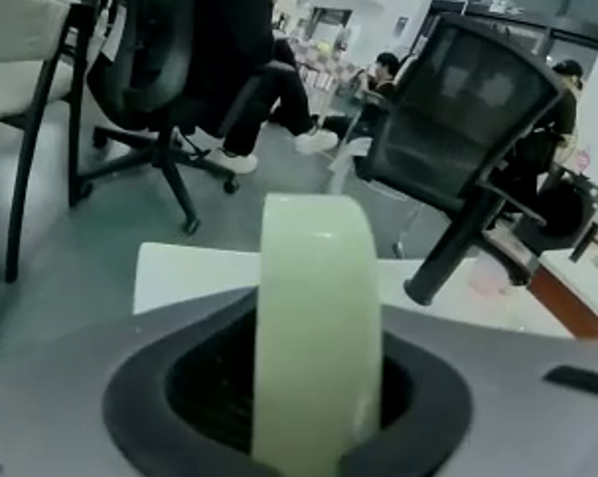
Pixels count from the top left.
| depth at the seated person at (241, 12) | 21.5 inches |
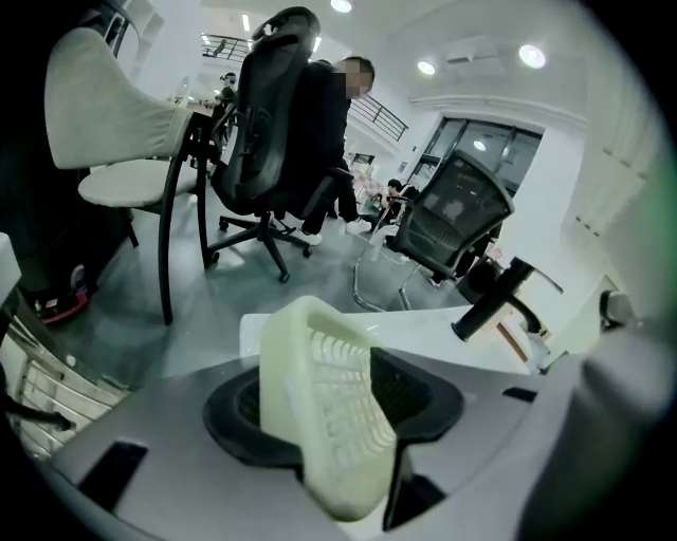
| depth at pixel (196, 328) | 17.8 inches |
